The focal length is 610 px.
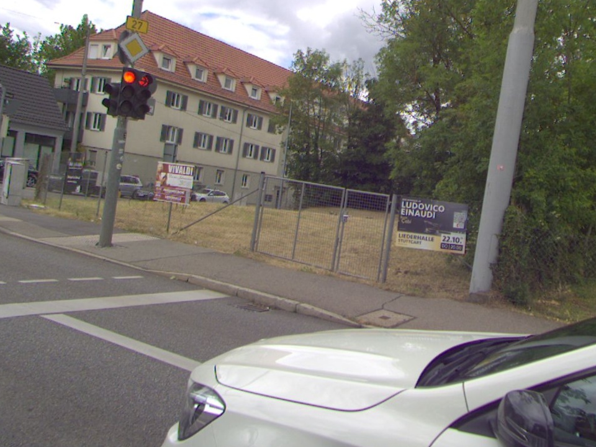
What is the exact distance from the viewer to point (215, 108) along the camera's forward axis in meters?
57.3

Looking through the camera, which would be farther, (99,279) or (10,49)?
(10,49)

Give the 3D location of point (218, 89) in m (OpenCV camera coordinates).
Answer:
(-7.30, -12.18, 57.92)

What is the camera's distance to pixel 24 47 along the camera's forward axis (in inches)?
2032

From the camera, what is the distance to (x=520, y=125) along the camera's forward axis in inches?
362

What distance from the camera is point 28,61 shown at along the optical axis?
5296 centimetres

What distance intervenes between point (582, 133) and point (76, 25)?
2306 inches

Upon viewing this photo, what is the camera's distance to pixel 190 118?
181 ft

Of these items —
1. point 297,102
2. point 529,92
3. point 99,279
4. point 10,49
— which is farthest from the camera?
point 10,49

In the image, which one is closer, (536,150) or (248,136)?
(536,150)

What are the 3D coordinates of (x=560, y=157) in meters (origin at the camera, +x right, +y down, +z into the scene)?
(4.49, -1.09, 10.08)

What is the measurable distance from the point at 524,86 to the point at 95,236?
883 centimetres

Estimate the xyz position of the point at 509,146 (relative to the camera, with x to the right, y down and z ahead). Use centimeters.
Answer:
(328, -115, 917)

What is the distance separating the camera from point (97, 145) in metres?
51.2

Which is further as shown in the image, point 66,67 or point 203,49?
point 203,49

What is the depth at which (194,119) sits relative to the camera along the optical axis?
55519 mm

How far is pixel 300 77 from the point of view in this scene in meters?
42.4

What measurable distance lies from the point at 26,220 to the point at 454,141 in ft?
30.7

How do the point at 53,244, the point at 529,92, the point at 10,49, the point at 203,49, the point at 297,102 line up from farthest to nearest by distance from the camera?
1. the point at 203,49
2. the point at 10,49
3. the point at 297,102
4. the point at 53,244
5. the point at 529,92

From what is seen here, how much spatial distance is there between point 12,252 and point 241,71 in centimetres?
5530

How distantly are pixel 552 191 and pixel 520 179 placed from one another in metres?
0.58

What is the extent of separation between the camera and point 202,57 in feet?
193

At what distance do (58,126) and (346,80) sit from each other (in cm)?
2195
